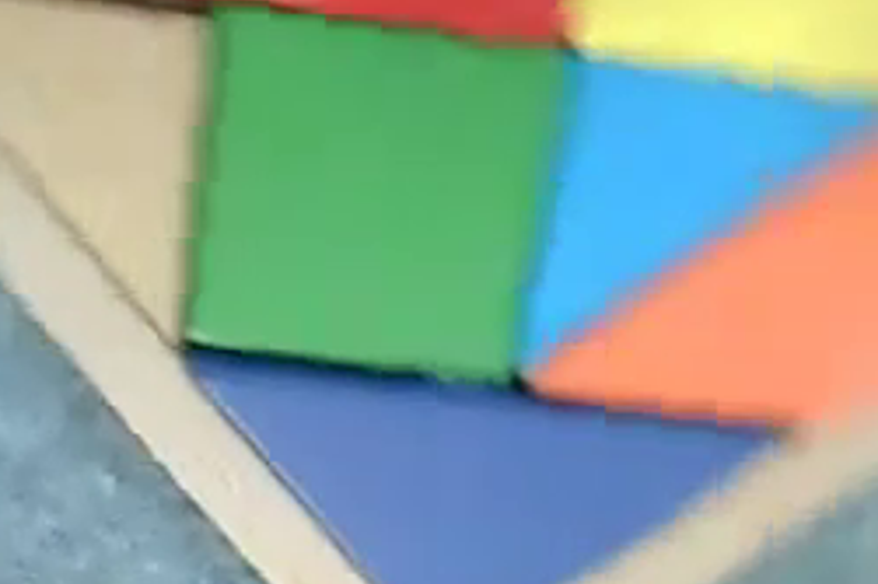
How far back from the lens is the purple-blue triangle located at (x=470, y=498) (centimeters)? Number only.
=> 18.1
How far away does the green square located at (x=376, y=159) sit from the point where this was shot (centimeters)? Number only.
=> 16.2
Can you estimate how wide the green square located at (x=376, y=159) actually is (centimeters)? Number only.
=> 3.6
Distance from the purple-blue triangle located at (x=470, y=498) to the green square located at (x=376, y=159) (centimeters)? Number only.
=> 4.1
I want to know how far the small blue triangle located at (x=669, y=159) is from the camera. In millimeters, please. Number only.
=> 162
